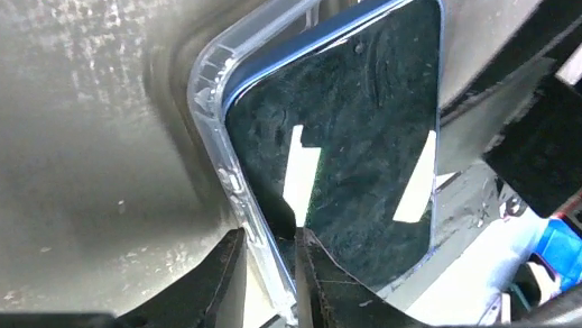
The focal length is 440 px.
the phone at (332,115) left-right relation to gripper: Right.
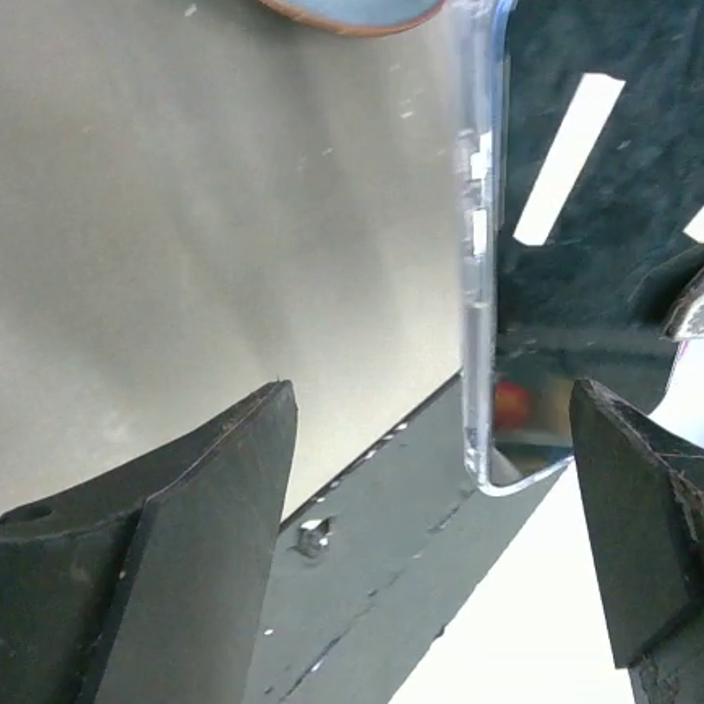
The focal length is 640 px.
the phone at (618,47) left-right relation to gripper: Right.
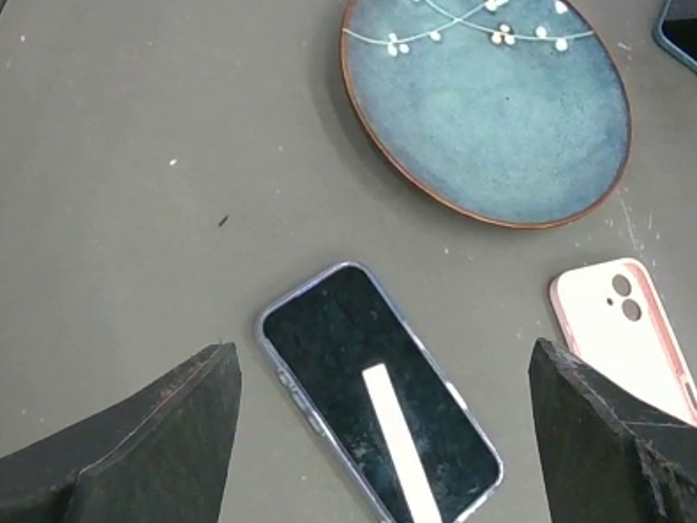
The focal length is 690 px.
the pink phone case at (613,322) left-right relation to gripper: Right.
